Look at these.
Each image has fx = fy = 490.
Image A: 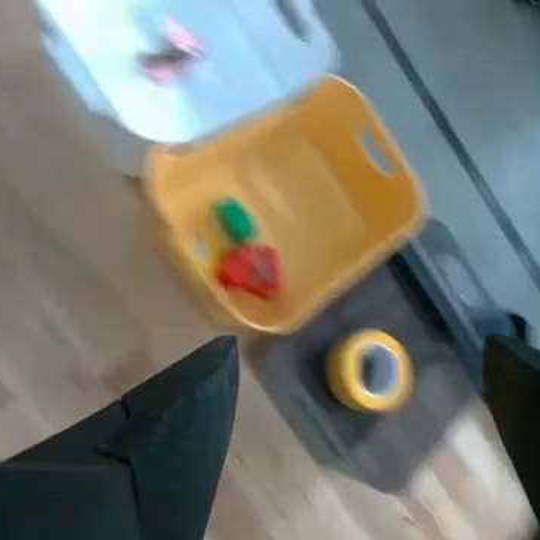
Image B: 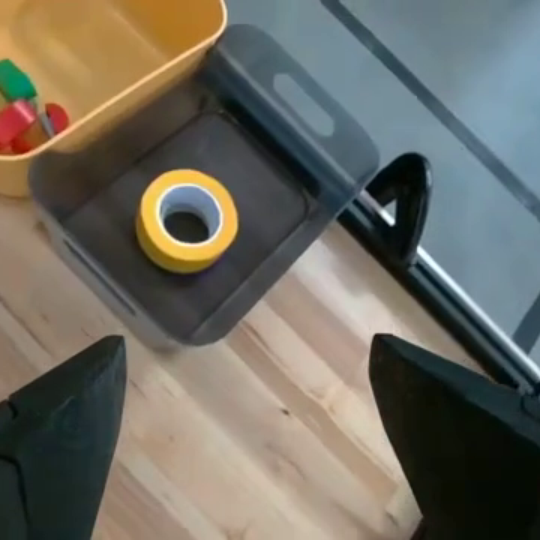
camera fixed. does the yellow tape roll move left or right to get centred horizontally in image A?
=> left
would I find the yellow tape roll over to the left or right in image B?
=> left
